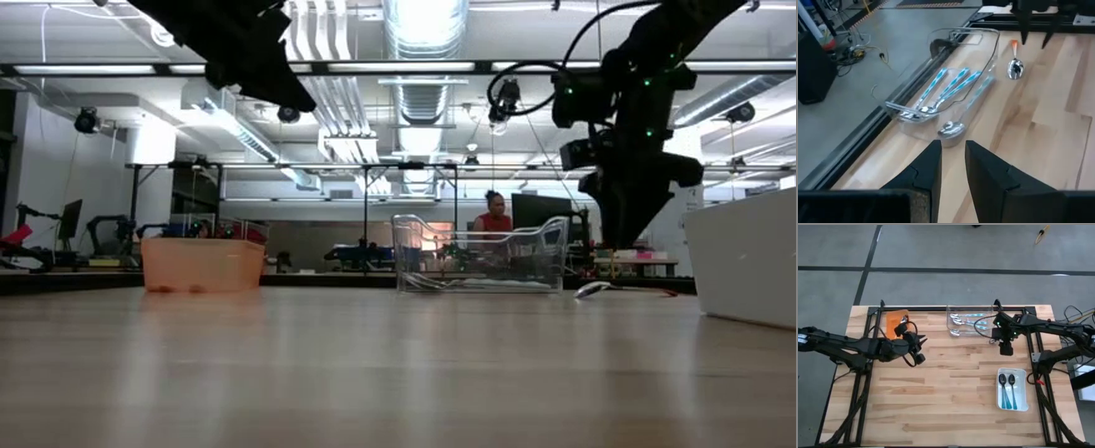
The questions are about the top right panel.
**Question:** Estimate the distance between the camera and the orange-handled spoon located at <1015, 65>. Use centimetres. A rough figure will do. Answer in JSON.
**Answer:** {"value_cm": 48}

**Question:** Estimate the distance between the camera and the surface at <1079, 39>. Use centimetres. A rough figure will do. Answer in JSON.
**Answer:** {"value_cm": 51}

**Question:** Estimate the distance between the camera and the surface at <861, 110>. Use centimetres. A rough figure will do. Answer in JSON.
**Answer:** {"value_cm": 191}

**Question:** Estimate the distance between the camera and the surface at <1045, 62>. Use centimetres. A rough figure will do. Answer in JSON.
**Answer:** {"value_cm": 48}

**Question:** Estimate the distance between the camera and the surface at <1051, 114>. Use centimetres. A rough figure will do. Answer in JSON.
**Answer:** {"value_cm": 38}

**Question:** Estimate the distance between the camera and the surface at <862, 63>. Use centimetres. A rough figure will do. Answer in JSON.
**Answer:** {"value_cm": 259}

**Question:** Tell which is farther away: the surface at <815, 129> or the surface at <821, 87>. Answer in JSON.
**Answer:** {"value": "surface at <821, 87>"}

